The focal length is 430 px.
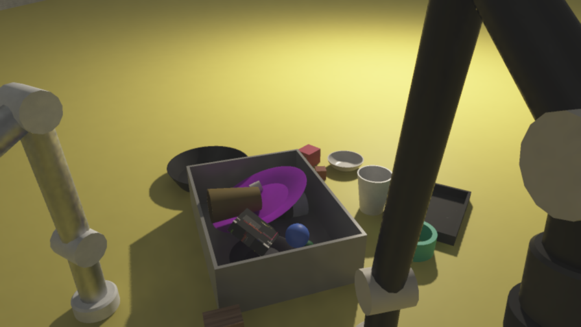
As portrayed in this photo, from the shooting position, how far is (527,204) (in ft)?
3.769

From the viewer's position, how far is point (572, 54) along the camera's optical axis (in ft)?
0.939

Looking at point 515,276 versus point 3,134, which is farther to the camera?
point 515,276

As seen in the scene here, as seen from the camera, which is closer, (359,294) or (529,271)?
(529,271)

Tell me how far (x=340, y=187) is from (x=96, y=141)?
870mm

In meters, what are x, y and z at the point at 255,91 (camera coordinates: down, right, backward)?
(-0.330, -0.161, -1.964)

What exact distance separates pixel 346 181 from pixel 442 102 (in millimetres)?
814

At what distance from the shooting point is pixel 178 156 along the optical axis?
130.7 cm

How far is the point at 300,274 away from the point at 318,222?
25.8cm

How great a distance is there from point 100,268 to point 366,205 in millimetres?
627

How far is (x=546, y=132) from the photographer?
0.279 metres

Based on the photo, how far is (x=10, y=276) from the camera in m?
0.914

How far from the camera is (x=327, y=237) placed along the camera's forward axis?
1.024 m

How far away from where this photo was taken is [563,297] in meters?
0.291

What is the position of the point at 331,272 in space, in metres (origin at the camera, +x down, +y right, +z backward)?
(0.218, 0.081, -0.858)

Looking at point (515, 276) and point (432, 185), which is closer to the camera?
point (432, 185)

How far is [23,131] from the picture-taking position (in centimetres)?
60.8

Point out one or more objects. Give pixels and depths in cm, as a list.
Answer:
- block (311,154): 130.9 cm
- cup (373,190): 105.9 cm
- ball (297,235): 85.8 cm
- bowl (345,160): 135.8 cm
